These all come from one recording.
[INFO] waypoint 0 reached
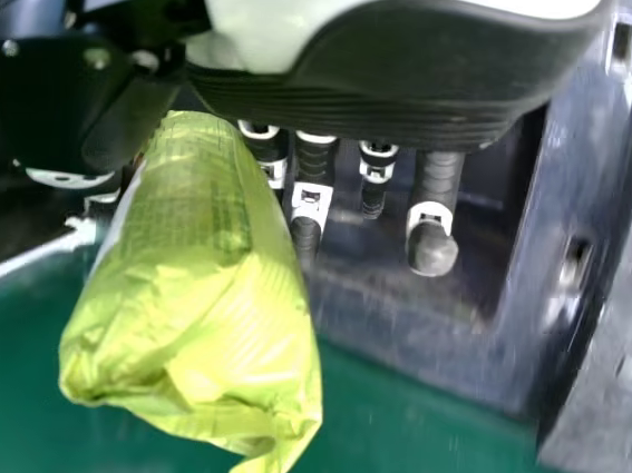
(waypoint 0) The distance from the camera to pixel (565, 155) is 6.0 in.
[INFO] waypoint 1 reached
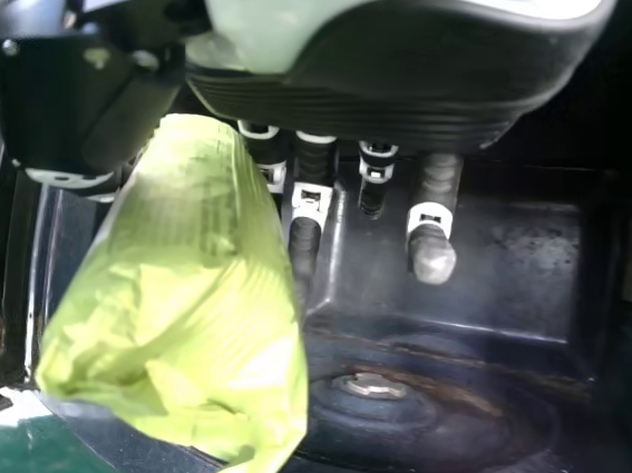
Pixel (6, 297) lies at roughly 7.9 in from the camera.
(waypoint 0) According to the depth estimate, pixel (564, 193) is 6.1 in from the camera.
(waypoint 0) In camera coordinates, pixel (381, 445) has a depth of 6.4 in.
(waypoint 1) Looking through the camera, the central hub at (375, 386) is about 10.0 in away.
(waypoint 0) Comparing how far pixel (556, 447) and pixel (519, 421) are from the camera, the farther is pixel (519, 421).
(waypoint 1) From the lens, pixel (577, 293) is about 12.6 in away.
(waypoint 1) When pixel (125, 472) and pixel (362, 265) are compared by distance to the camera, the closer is pixel (125, 472).
